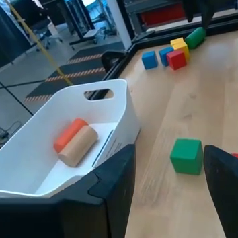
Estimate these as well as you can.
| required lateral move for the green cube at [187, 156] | Right. |
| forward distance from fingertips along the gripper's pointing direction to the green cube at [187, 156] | 11.7 cm. |
